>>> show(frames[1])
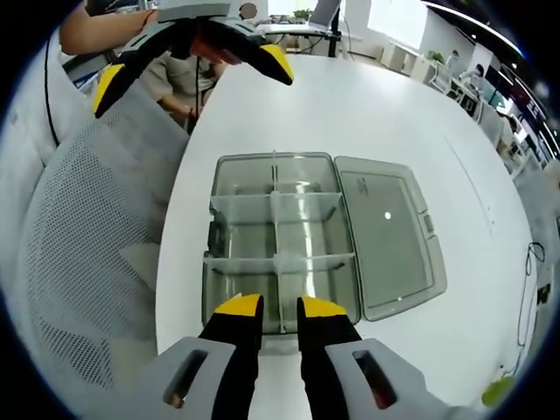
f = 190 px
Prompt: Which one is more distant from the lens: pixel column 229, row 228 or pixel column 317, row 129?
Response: Pixel column 317, row 129 lies farther out.

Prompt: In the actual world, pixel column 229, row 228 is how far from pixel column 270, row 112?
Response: Looks like 222 millimetres.

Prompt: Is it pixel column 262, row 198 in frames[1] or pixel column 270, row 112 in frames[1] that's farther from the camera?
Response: Pixel column 270, row 112 in frames[1].

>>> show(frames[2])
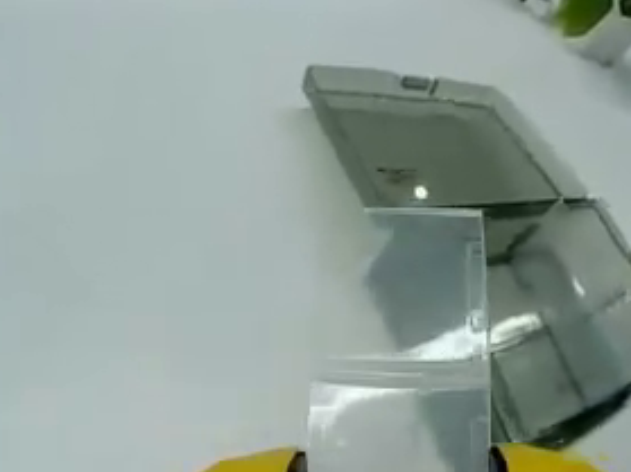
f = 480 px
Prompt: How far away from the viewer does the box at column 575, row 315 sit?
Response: The camera is 260 millimetres from the box at column 575, row 315.

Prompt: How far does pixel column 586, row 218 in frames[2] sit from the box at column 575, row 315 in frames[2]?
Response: The distance is about 62 millimetres.

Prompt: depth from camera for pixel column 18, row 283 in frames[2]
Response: It's 173 millimetres away.

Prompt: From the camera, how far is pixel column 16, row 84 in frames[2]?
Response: Maybe 230 millimetres.

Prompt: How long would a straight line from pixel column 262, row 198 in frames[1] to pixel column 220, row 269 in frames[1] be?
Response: That's roughly 72 millimetres.

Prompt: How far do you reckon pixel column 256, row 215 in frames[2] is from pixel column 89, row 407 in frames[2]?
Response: approx 120 millimetres

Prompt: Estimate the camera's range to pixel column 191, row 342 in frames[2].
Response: 185 millimetres from the camera.

